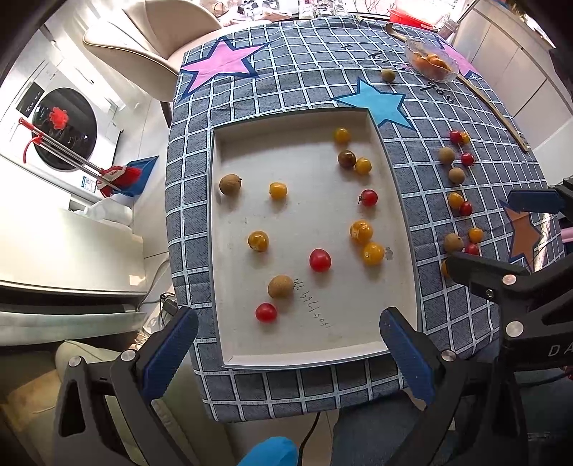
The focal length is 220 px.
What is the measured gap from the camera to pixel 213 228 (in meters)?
0.233

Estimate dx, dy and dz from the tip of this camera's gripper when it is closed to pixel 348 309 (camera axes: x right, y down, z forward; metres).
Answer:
(0.065, 0.034, 0.092)

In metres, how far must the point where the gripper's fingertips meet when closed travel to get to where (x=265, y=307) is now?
0.093

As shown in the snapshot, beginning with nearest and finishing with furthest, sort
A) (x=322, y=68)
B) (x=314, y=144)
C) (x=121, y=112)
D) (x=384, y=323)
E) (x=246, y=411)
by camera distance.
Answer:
(x=384, y=323)
(x=246, y=411)
(x=314, y=144)
(x=322, y=68)
(x=121, y=112)

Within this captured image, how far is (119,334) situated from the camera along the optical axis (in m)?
0.698

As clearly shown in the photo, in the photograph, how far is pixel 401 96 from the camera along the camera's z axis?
272 millimetres

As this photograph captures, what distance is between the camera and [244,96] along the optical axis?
0.948 ft

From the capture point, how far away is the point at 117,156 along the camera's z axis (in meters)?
1.004

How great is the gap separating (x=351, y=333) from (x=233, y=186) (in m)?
0.209

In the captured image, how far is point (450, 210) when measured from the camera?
0.234m

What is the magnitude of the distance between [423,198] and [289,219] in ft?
0.571

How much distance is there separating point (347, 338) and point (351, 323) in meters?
0.017

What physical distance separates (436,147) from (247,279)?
32.0 centimetres

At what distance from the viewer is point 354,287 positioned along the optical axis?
226 mm

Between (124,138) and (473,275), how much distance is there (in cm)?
166.3

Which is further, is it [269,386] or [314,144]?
[314,144]

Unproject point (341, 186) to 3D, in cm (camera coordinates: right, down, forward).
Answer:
(6.3, -6.8, 24.9)

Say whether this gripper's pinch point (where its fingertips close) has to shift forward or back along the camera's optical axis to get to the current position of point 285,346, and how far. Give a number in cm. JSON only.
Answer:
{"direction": "forward", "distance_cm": 9.1}

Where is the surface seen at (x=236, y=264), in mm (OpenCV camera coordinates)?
(-58, 23, 243)

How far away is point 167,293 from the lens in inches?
31.33

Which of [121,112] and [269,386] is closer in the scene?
[269,386]

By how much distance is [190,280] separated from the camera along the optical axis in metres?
0.245

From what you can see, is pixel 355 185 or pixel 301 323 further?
pixel 355 185

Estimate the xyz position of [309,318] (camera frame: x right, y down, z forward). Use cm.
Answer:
(2.2, 7.8, 22.4)

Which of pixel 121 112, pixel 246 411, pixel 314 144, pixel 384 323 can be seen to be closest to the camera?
pixel 384 323

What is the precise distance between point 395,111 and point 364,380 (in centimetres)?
37.4

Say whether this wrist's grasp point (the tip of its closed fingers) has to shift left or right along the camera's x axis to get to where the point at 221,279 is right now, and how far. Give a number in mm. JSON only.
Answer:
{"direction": "left", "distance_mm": 74}
